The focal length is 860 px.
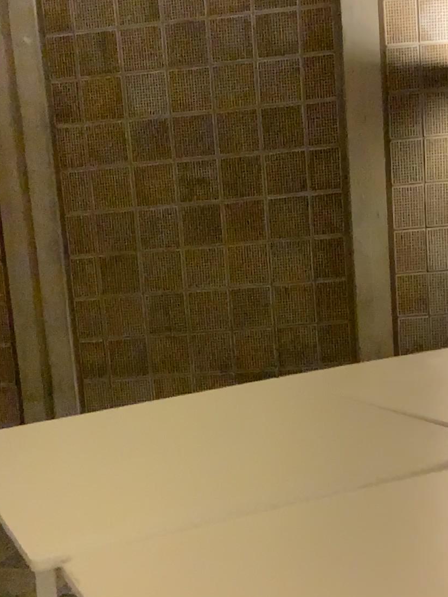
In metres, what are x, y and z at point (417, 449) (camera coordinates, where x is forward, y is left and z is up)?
(1.08, -0.24, -0.19)

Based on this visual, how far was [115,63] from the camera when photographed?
5007 millimetres

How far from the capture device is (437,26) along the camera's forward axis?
4996mm

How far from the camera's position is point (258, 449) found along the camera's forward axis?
1139 mm

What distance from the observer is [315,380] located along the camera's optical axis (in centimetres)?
152

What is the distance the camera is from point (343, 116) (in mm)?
4920

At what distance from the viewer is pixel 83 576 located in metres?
0.79

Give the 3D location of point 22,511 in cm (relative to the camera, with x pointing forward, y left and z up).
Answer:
(96, 23, -24)

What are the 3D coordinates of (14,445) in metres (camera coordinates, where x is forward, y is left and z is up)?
(1.27, 0.31, -0.22)

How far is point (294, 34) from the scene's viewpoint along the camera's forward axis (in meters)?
4.90

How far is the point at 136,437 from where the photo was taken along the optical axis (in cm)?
127

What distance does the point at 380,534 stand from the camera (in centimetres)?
83
